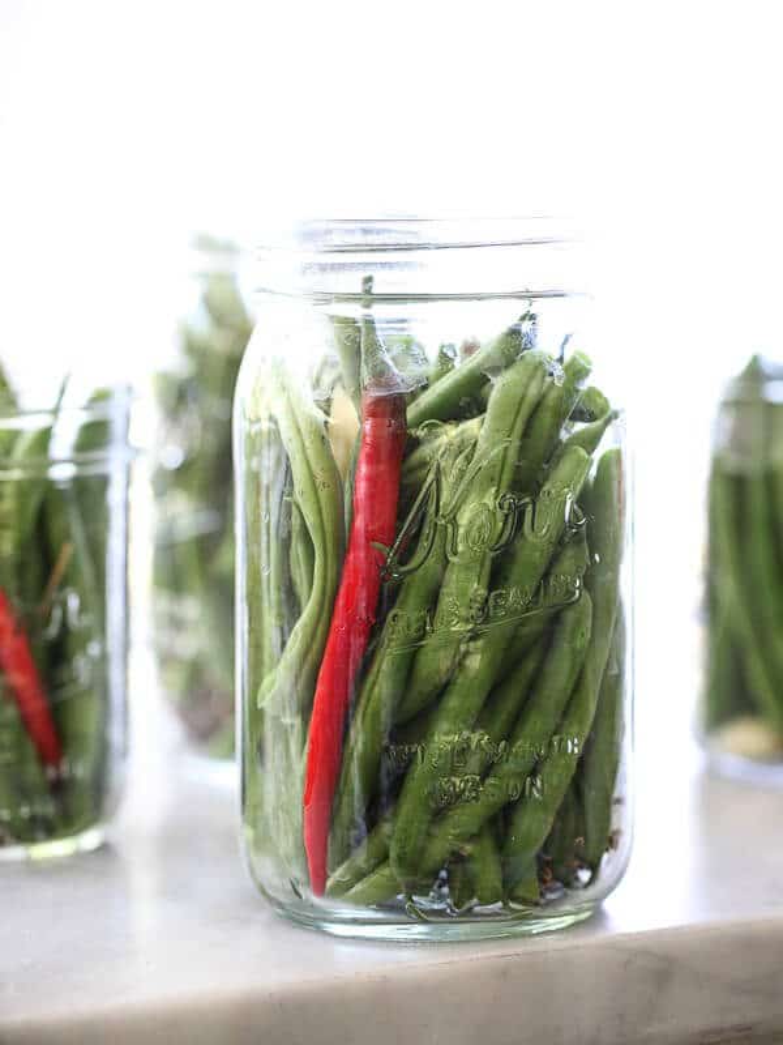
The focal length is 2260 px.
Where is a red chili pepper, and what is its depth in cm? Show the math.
Pixel: (351, 615)
Edges: (316, 894), (390, 396)
Size in pixels = sqrt((390 - 316)^2 + (894 - 396)^2) = 503 px
Physical size: about 11.8 cm
Distance from the camera = focal length * physical size / size in pixels = 2260 * 11.8 / 503 = 53.0 cm
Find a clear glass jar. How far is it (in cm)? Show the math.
Pixel: (433, 587)
Edges: (418, 221), (444, 937)
Size in pixels = sqrt((444 - 418)^2 + (937 - 221)^2) = 716 px
Physical size: about 16.9 cm
Distance from the camera = focal length * physical size / size in pixels = 2260 * 16.9 / 716 = 53.3 cm
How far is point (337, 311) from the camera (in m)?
0.548
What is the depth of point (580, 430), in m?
0.540
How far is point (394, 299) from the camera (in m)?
0.545
